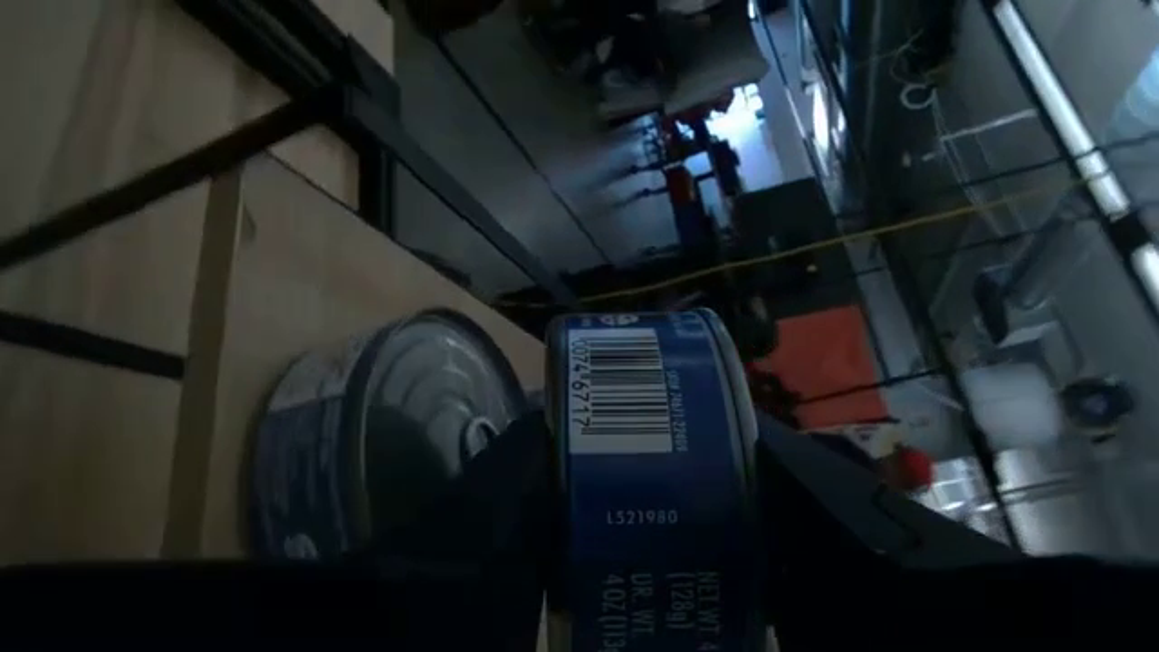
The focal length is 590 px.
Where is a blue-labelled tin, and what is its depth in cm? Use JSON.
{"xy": [649, 406], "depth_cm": 9.0}
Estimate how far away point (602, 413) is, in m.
0.090
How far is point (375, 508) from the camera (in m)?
0.119
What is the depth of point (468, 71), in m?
2.576
